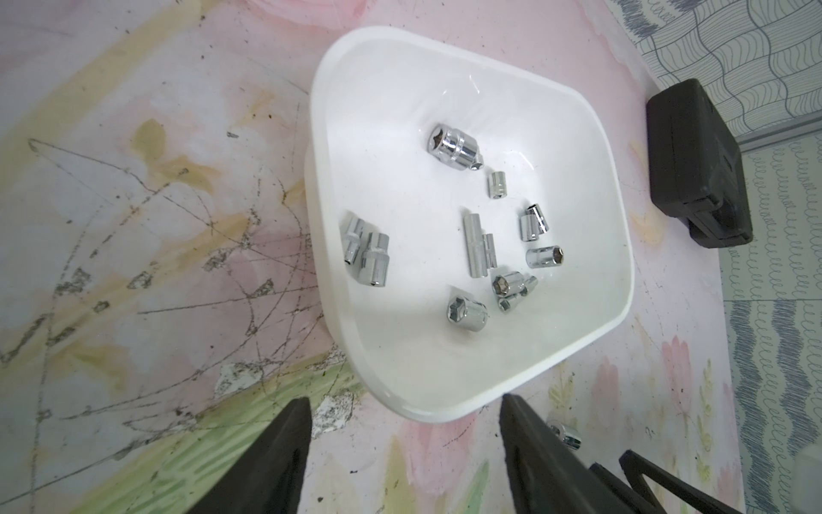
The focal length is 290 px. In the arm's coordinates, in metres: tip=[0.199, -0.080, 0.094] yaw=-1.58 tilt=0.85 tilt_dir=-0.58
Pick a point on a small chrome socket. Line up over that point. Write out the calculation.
Small chrome socket: at (452, 145)
Where the gripper would land: (389, 405)
Error right in the image: about 0.073 m
Error up in the image: about 0.143 m
Image right, in the arm's axes = (cos(yaw), sin(yaw)) = (cos(-1.58), sin(-1.58)) = (-0.009, -1.000)
Image up, in the arm's axes = (-sin(yaw), cos(yaw)) = (1.000, -0.009)
Move = error right * image right + error up * image up = 0.073 * (-0.009, -1.000) + 0.143 * (1.000, -0.009) = (0.142, -0.074) m
New position = tip + move = (0.199, -0.080) + (0.142, -0.074) = (0.341, -0.154) m
Length of the move = sqrt(0.142^2 + (-0.074)^2) = 0.160 m
Lined up already (within 0.02 m)? 0.160 >= 0.02, so no
